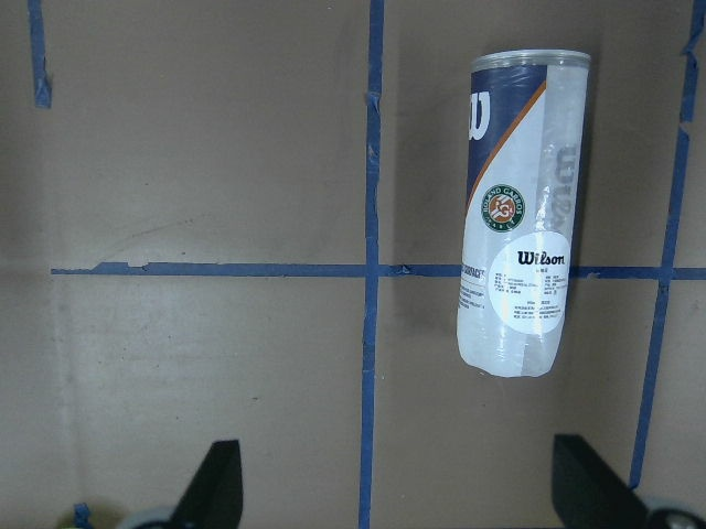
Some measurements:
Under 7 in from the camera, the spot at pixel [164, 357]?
No

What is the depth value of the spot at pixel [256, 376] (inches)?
Approx. 16.5 in

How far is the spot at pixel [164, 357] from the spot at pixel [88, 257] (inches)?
Approx. 3.9 in

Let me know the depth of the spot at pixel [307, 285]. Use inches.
Approx. 16.0 in

